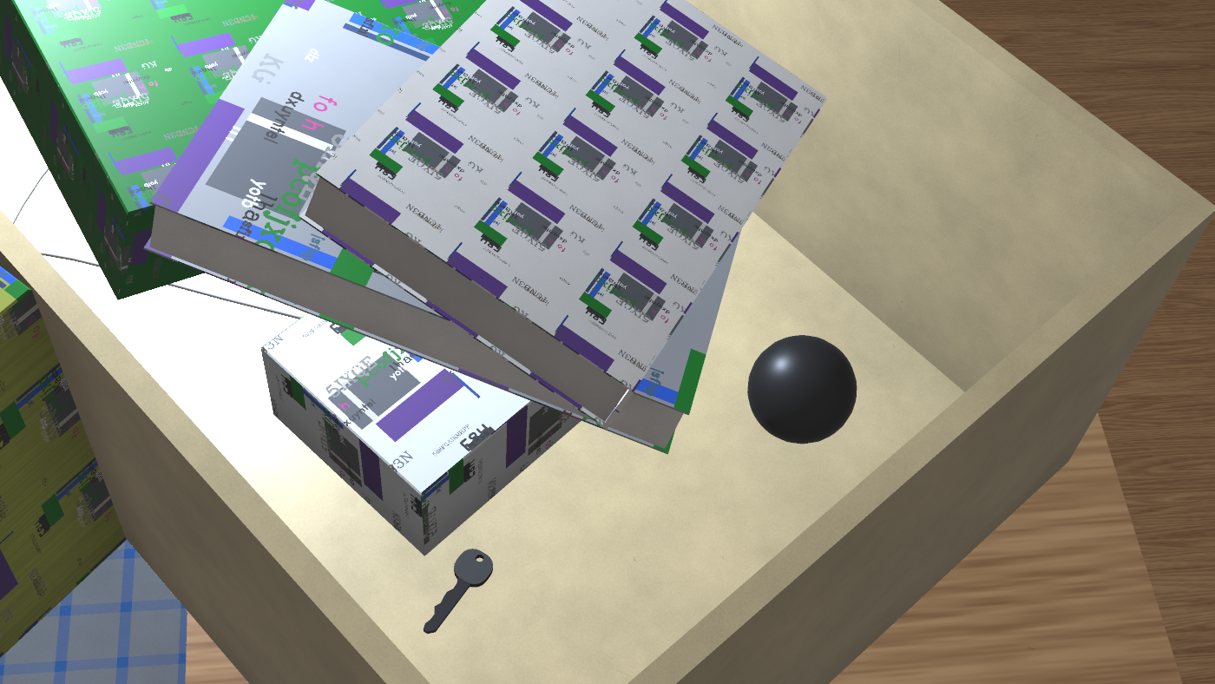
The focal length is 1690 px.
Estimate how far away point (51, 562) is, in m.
0.80
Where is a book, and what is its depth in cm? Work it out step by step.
Pixel: (567, 180)
Endpoints: (425, 62), (718, 264)
Apparent span = sqrt((718 - 425)**2 + (264 - 62)**2) = 356 px
Actual span ~ 15.1 cm
Distance from the camera = focal length * actual span / apparent span = 1690 * 15.1 / 356 = 71.7 cm
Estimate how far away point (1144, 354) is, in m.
1.84
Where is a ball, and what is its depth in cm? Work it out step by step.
Pixel: (802, 389)
Endpoints: (747, 389), (856, 389)
Apparent span = 856 - 747 = 109 px
Actual span ~ 5.5 cm
Distance from the camera = focal length * actual span / apparent span = 1690 * 5.5 / 109 = 85.3 cm
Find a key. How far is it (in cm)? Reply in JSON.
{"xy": [466, 579], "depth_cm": 83.9}
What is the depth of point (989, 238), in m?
0.83
